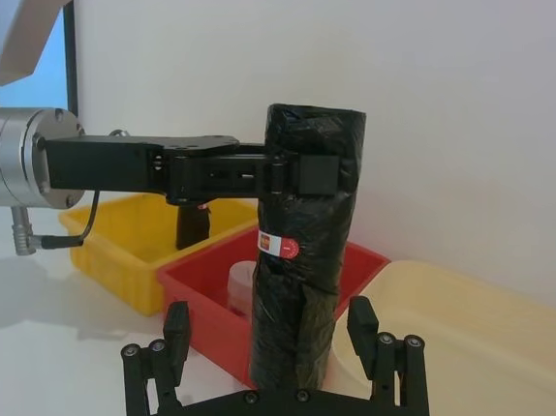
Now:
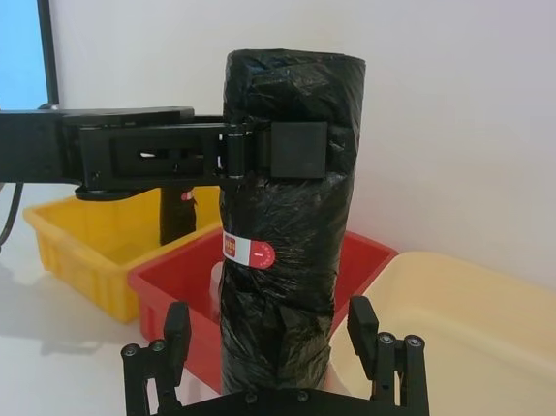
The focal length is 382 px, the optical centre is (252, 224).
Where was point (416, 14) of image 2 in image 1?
[409, 55]
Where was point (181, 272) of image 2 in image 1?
[200, 271]
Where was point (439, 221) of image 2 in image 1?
[427, 234]
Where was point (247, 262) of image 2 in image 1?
[278, 254]
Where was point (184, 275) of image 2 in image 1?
[202, 274]
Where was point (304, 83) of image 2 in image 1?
[324, 130]
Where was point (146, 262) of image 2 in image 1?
[171, 261]
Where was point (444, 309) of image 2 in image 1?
[430, 312]
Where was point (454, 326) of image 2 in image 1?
[439, 327]
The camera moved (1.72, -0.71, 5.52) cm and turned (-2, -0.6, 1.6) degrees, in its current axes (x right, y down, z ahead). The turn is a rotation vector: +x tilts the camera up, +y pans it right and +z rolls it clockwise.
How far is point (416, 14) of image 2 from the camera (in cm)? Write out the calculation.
Same point in image 1: (409, 55)
Lens distortion: small
With the camera's turn undone = (409, 55) rotated by (2, 0.6, -1.6) degrees = (411, 34)
Parallax in y = 34 - 14 = 20 px
Pixels from centre = 34 - 224 = -190 px
Depth = (focal length * move down - pixels from centre * move ahead) / parallax = (382 * (-0.71) - (-190) * 5.52) / 20 = (-271.22 - (-1048.8)) / 20 = 777.58 / 20 = 38.9 cm
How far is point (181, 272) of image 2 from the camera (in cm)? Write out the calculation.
Same point in image 1: (200, 271)
Lens distortion: small
With the camera's turn undone = (200, 271) rotated by (2, 0.6, -1.6) degrees = (205, 259)
Parallax in x = 205 - 181 = 24 px
Pixels from centre = 205 - 252 = -47 px
Depth = (focal length * move right - pixels from centre * move ahead) / parallax = (382 * 1.72 - (-47) * 5.52) / 24 = (657.04 - (-259.44)) / 24 = 916.48 / 24 = 38.2 cm
